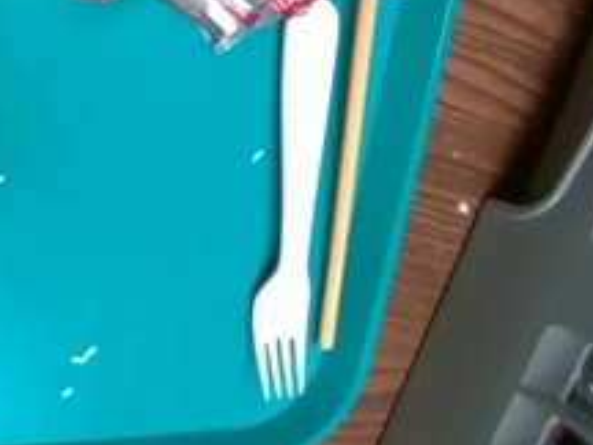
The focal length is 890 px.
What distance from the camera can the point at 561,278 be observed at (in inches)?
15.03

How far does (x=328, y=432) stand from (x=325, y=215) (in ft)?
0.317

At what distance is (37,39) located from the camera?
0.942 ft

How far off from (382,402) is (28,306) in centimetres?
18.5

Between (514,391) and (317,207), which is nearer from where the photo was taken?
(317,207)

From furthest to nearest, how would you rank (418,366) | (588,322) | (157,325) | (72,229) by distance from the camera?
(418,366)
(588,322)
(157,325)
(72,229)

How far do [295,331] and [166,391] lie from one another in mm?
59

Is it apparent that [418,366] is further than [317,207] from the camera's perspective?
Yes

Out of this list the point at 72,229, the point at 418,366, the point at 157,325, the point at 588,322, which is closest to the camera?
the point at 72,229

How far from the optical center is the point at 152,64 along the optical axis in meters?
0.311

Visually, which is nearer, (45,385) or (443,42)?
(45,385)

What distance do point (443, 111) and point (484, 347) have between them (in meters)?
0.102

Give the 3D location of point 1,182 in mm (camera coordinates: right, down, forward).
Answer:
(-101, -14, 296)

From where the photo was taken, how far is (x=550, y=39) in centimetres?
40.4

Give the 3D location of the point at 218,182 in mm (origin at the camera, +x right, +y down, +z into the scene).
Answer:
(-30, -15, 339)

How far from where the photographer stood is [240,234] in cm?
35.2

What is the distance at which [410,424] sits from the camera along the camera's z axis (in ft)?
1.399

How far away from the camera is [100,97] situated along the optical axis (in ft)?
1.000

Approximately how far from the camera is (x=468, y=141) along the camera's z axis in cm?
40.1

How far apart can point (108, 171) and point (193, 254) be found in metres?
0.050

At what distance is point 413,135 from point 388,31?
0.041 metres

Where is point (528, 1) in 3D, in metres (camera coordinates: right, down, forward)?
(0.091, -0.089, 0.391)

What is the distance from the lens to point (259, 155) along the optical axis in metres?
0.344
